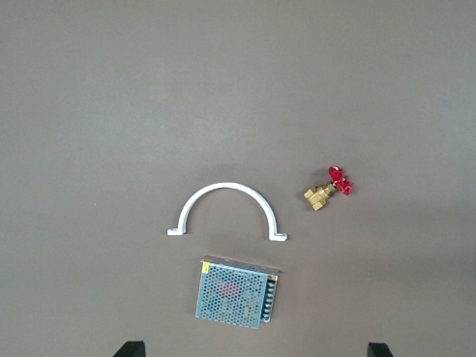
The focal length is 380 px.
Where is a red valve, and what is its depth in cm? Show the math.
Location: (342, 183)
Edge pixels: (332, 166), (349, 195)
Size in pixels = √((349 - 332)² + (195 - 166)²) = 34 px
True size ≈ 5.1 cm
Depth = focal length × true size / size in pixels = 380 × 5.1 / 34 = 57.0 cm
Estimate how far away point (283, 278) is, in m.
0.65
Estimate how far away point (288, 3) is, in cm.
58.3
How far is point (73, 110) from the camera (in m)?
0.63
